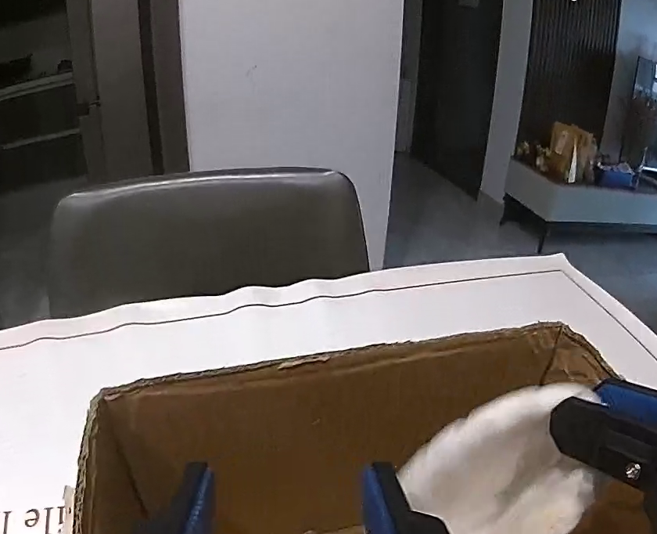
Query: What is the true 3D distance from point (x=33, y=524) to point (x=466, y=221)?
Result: approximately 2.55 m
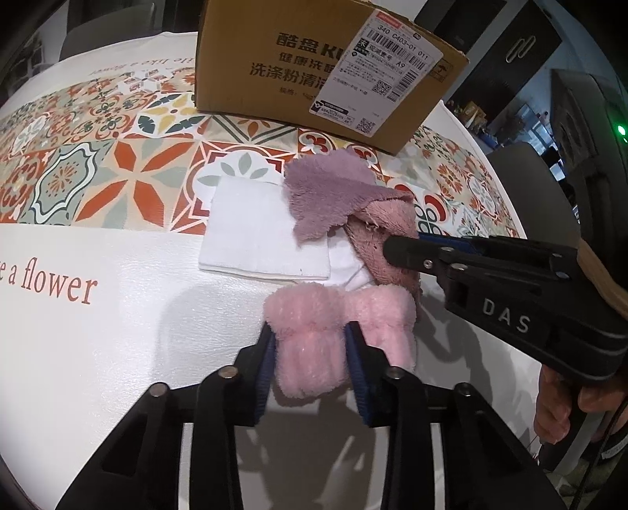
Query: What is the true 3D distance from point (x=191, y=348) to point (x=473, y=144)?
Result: approximately 0.65 m
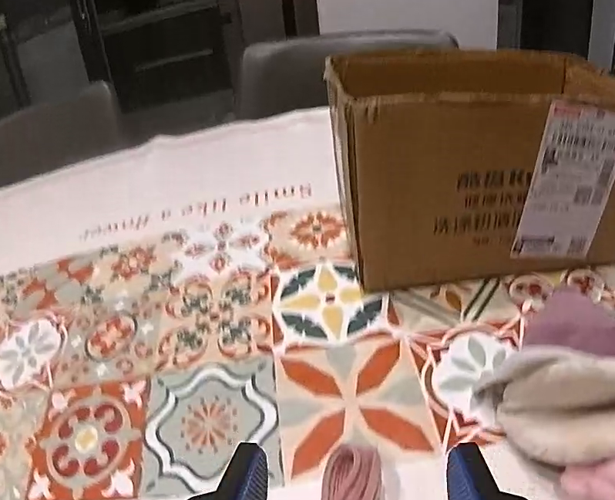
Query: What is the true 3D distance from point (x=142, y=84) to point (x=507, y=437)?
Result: approximately 3.48 m
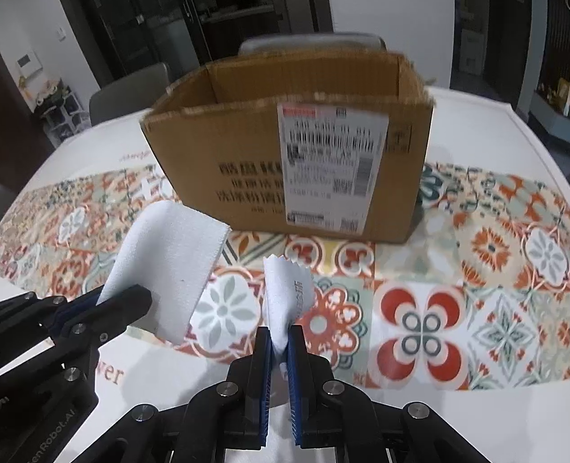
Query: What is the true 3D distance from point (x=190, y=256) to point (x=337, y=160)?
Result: approximately 0.12 m
